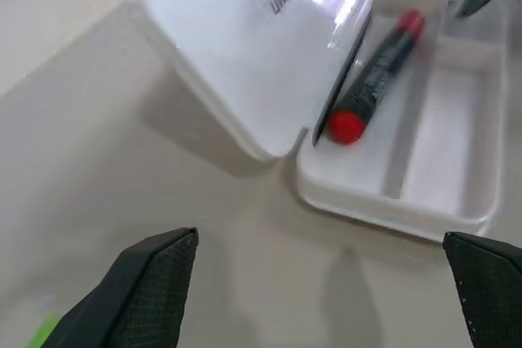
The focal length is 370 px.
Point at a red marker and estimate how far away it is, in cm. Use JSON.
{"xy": [350, 117], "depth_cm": 18.5}
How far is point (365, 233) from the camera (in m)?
0.161
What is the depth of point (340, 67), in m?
0.215
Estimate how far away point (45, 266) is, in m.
0.158
